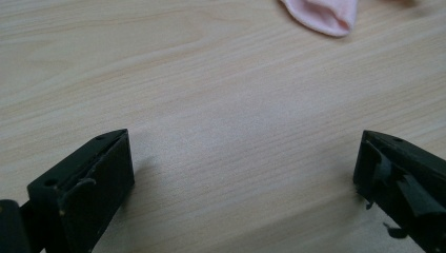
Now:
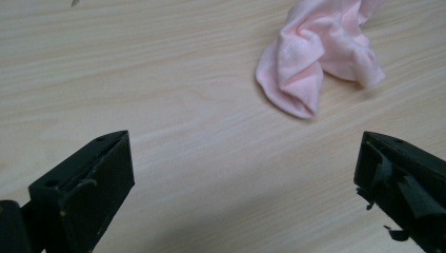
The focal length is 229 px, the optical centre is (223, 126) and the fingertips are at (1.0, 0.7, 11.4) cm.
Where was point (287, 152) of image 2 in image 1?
[316, 72]
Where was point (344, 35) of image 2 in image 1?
out of view
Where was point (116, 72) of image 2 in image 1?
out of view
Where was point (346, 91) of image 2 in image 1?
[392, 9]
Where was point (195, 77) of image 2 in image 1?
out of view
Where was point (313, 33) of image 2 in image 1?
out of view
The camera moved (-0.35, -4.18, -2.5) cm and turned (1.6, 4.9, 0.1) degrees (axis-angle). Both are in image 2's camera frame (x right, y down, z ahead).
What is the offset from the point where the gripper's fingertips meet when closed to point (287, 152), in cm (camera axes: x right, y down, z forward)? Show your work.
In image 1: (316, 72)
Lens distortion: small
Without the rotation = (316, 72) rotated by (-1.6, -4.9, -0.1) degrees = (293, 80)
Disparity in y = 80 - 152 = -72 px
Pixels from centre = 80 - 126 = -46 px
Depth = (focal length · move down - pixels from centre · move ahead) / disparity = (229 · (-4.18) - (-46) · (-2.5)) / (-72) = (-957.22 - 115) / (-72) = -1072.22 / (-72) = 14.9 cm
Right of the camera = (x - centre x) · depth / focal length = (287 - 223) · 14.9 / 229 = 4.2 cm
Down from the camera = (y - centre y) · depth / focal length = (152 - 126) · 14.9 / 229 = 1.7 cm
Offset = (right, down, depth) - fingertips = (4.2, 1.7, 14.9) - (1.0, 0.7, 11.4) = (3.2, 1.0, 3.5) cm
Would the fingertips close on that exact spot? no
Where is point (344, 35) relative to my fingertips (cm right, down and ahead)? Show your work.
In image 1: out of view, so can't triangulate
Estimated depth ≈ 16.0 cm
Right of the camera ≈ 8.6 cm
Down from the camera ≈ -6.4 cm
Offset = (right, down, depth) - fingertips = (8.6, -6.4, 16.0) - (1.0, 0.7, 11.4) = (7.6, -7.1, 4.6) cm
Would the fingertips close on that exact spot? no
